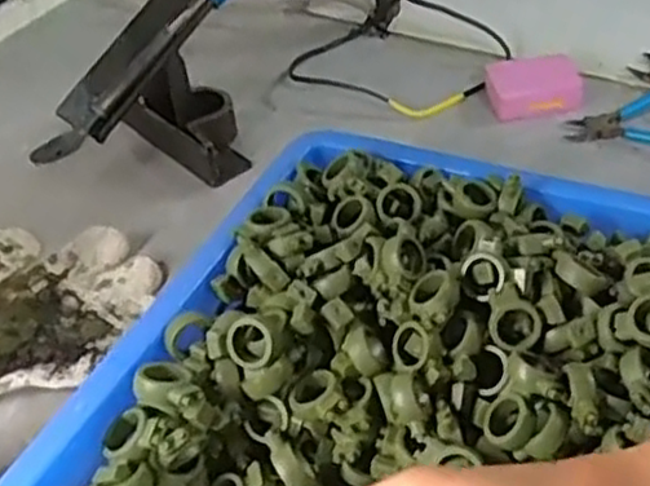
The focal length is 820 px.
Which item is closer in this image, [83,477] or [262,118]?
[83,477]

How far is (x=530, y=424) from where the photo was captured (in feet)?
1.256

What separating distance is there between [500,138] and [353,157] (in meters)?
0.199

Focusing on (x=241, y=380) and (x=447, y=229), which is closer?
(x=241, y=380)

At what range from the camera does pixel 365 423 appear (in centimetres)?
41.2

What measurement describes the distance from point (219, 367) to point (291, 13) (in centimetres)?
51.2

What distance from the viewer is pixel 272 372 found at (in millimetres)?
429

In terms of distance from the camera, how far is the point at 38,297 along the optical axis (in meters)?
0.588

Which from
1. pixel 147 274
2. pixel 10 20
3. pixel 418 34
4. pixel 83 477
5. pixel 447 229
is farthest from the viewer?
pixel 10 20

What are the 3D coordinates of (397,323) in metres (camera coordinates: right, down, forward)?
(0.039, 0.042, 0.434)

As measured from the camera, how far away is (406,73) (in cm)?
77.2

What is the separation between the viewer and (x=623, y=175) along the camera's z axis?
621 mm

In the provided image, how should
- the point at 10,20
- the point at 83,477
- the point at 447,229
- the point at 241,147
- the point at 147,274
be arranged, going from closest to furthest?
the point at 83,477, the point at 447,229, the point at 147,274, the point at 241,147, the point at 10,20

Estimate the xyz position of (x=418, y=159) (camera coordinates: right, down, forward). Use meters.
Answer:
(0.060, -0.054, 0.527)

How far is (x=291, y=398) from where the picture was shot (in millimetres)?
428

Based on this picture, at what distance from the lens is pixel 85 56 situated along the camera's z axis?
835mm

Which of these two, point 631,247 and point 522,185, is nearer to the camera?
point 631,247

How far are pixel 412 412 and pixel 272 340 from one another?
0.079 m

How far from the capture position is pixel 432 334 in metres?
0.416

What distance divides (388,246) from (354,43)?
1.357ft

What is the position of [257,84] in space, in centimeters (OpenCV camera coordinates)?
(-6.0, -14.7, 77.6)

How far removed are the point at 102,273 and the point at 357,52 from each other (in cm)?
33.7

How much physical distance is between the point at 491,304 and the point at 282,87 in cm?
39.9
